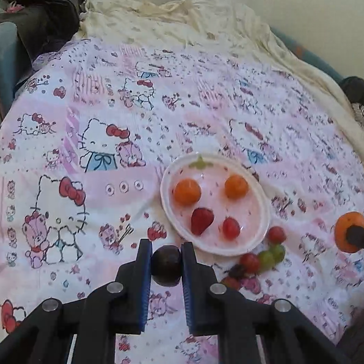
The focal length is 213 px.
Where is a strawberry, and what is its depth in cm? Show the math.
Location: (201, 221)
Endpoints: (192, 212), (208, 227)
Apparent size = √((208 − 192)² + (227 − 212)²) = 22 px
Physical size ≈ 3.3 cm
Distance from the camera = focal length × physical size / apparent size = 213 × 3.3 / 22 = 31.9 cm
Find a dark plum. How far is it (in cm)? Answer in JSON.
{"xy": [166, 265], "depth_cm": 10.6}
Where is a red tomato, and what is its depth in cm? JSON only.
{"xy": [277, 235], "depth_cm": 32.3}
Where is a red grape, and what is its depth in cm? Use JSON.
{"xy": [230, 228], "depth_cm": 31.9}
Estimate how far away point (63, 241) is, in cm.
26.3
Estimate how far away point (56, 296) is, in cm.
20.1
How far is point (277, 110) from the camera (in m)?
0.575
